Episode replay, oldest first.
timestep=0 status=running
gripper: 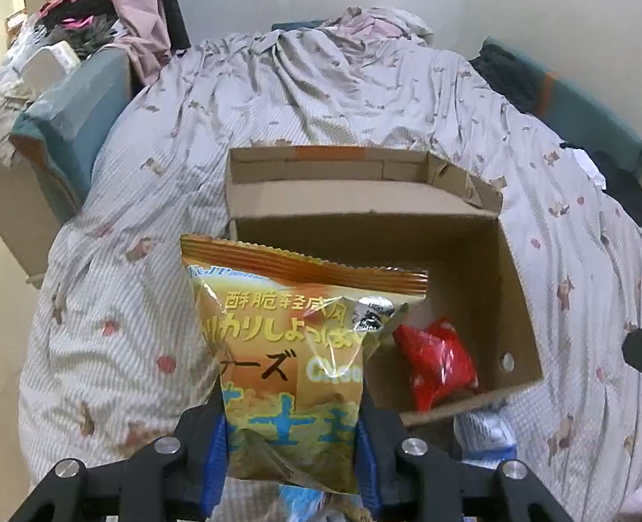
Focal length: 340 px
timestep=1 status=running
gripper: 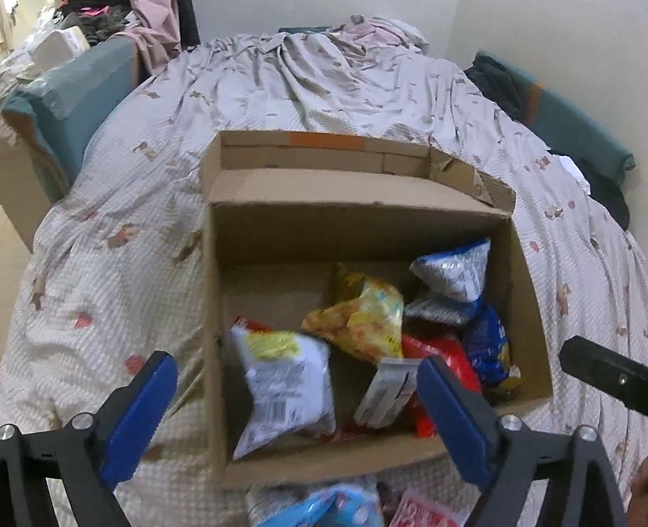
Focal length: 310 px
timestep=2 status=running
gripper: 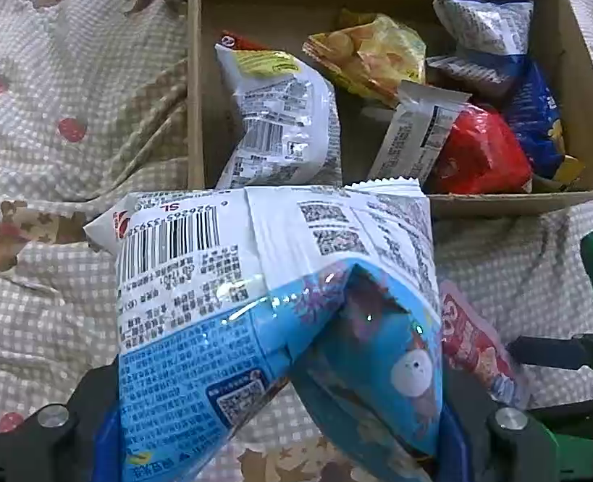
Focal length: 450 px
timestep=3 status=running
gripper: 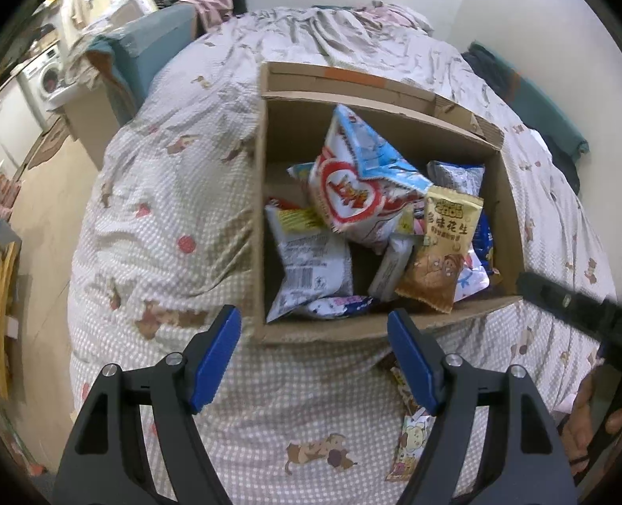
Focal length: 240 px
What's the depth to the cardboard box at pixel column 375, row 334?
I'd estimate 154mm.
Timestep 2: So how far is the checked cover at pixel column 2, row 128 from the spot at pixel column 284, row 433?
Roughly 273mm in a straight line.
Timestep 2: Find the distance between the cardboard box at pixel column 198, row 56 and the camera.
Estimated at 188mm.
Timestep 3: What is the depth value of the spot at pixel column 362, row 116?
Maybe 191mm.
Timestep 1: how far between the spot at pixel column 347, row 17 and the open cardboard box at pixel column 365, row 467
That's roughly 1695mm.
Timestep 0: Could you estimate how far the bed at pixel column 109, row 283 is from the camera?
Close to 384mm.
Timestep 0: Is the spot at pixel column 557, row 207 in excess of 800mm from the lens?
Nope
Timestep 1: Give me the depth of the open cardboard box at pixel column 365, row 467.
That's 161mm.
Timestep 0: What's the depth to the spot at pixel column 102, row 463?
I'd say 244mm.
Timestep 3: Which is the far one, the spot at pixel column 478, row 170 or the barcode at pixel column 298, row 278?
The spot at pixel column 478, row 170, it's more distant.
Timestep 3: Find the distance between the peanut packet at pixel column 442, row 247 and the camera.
The peanut packet at pixel column 442, row 247 sits about 193mm away.
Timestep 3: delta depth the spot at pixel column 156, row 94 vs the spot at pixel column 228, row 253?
Approximately 64mm.
